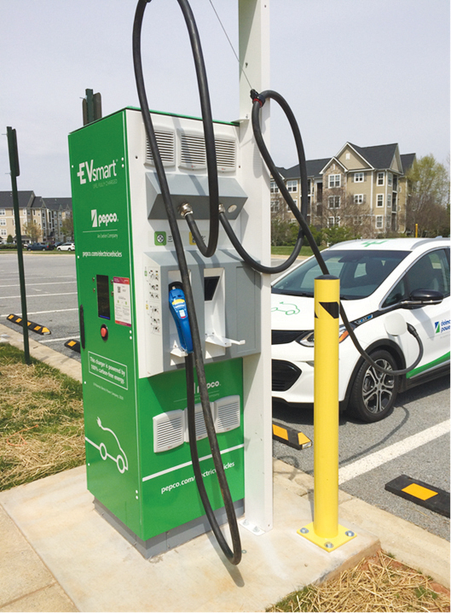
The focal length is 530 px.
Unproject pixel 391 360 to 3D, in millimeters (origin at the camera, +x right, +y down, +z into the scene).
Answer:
(1584, 516, 5027)

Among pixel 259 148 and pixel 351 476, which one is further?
pixel 351 476

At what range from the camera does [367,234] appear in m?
50.7

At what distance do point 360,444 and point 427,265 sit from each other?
2.27 meters

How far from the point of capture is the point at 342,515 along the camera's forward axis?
3238 millimetres

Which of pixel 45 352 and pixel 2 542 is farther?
pixel 45 352

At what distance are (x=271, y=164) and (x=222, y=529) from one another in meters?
2.06

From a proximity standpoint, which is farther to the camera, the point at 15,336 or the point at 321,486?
the point at 15,336

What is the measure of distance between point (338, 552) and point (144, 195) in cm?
210

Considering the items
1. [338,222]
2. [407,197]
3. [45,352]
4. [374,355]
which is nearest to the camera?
[374,355]

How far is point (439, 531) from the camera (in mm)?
3172

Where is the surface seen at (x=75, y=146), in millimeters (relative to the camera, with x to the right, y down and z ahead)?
(-840, -895, 2953)

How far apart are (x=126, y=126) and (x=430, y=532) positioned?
285 centimetres

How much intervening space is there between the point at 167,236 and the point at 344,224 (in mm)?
50222

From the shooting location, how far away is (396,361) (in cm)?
515

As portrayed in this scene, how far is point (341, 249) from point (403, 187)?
65207 mm

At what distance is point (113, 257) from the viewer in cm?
271

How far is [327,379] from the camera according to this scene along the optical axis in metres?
2.75

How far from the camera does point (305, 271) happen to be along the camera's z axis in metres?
6.12

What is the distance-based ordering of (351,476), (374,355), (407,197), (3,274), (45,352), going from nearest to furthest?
(351,476) → (374,355) → (45,352) → (3,274) → (407,197)

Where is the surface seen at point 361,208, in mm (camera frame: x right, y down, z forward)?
(13665, -9779, 52844)

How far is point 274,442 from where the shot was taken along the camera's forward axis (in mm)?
4488

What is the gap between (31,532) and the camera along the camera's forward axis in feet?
9.93
